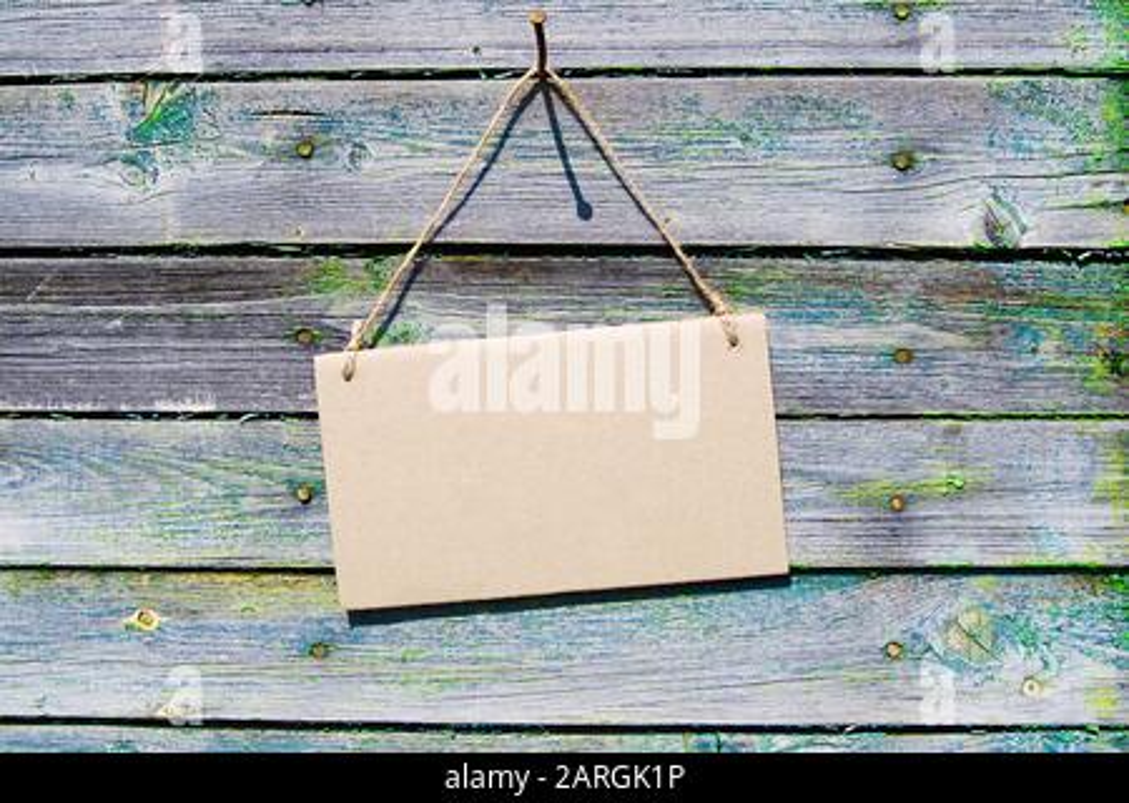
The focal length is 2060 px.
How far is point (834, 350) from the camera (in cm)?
134.0
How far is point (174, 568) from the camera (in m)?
1.382
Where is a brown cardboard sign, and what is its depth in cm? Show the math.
Pixel: (553, 465)
Endpoints: (327, 480), (773, 445)
Size in pixels = sqrt((773 - 327)^2 + (480 - 445)^2) = 447 px
Physical size ≈ 29.0 cm
Distance from the camera = focal length * physical size / size in pixels = 2060 * 29.0 / 447 = 133.6 cm
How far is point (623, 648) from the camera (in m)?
1.369
